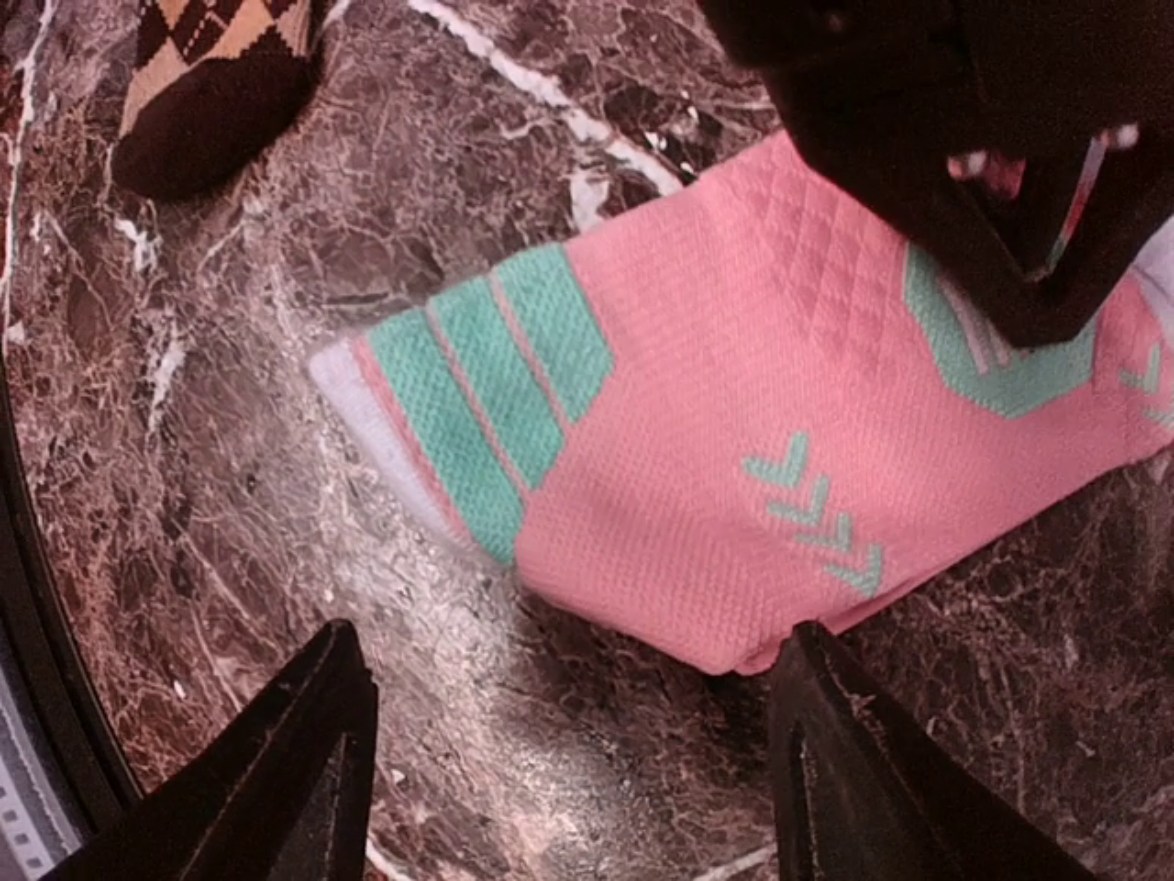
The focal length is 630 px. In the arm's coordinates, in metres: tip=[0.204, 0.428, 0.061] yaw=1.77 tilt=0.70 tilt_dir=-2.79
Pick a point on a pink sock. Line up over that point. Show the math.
Pink sock: at (727, 421)
Spot straight below the gripper: (596, 627)
Offset right in the picture ~ 0.023 m
Offset up in the picture ~ 0.036 m
Picture right, in the arm's axes = (cos(yaw), sin(yaw)) = (cos(1.77), sin(1.77)) = (-0.198, 0.980)
Picture up, in the arm's axes = (-sin(yaw), cos(yaw)) = (-0.980, -0.198)
Move = offset right * picture right + offset up * picture up = 0.023 * (-0.198, 0.980) + 0.036 * (-0.980, -0.198) = (-0.040, 0.015) m
Target = tip + move = (0.204, 0.428) + (-0.040, 0.015) = (0.164, 0.443) m
Distance to move = sqrt((-0.040)**2 + 0.015**2) = 0.043 m
Already lined up (within 0.02 m)? 0.043 >= 0.02, so no
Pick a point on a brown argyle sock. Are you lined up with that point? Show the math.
Brown argyle sock: at (222, 81)
Spot straight below the gripper: (596, 627)
Offset right in the picture ~ -0.101 m
Offset up in the picture ~ 0.132 m
Picture right, in the arm's axes = (cos(yaw), sin(yaw)) = (cos(1.77), sin(1.77)) = (-0.198, 0.980)
Picture up, in the arm's axes = (-sin(yaw), cos(yaw)) = (-0.980, -0.198)
Move = offset right * picture right + offset up * picture up = -0.101 * (-0.198, 0.980) + 0.132 * (-0.980, -0.198) = (-0.109, -0.125) m
Target = tip + move = (0.204, 0.428) + (-0.109, -0.125) = (0.095, 0.303) m
Distance to move = sqrt((-0.109)**2 + (-0.125)**2) = 0.166 m
Lined up (within 0.02 m)? 0.166 >= 0.02, so no
